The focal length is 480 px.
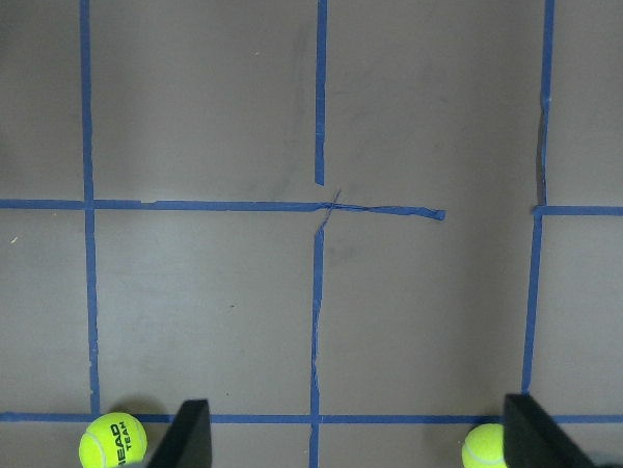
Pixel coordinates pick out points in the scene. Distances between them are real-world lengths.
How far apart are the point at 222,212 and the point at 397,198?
0.609 ft

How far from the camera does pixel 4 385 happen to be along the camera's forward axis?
0.527 metres

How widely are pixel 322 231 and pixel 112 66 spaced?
0.275 metres

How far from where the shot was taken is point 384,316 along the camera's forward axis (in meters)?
0.524

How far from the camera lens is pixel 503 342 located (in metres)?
0.528

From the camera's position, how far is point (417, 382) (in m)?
0.531

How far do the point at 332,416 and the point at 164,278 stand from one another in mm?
238

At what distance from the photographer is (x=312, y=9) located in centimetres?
49.2

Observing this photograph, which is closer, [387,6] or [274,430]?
[387,6]

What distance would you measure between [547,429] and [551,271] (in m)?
0.447

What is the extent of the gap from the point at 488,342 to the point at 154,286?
36.9 centimetres

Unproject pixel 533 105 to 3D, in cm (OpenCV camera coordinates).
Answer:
(23.3, -13.5, 50.3)

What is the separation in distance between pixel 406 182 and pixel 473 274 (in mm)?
124

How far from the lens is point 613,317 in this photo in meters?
0.526

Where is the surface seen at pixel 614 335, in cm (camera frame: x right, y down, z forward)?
(33.5, 11.2, 52.8)

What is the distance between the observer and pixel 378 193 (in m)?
0.511

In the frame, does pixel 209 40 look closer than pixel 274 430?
Yes

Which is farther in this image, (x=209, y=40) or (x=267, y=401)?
(x=267, y=401)

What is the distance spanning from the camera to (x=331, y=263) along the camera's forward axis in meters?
0.518

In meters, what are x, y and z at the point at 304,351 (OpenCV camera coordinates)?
(-0.007, 0.128, 0.527)

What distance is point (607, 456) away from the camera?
1.774 feet
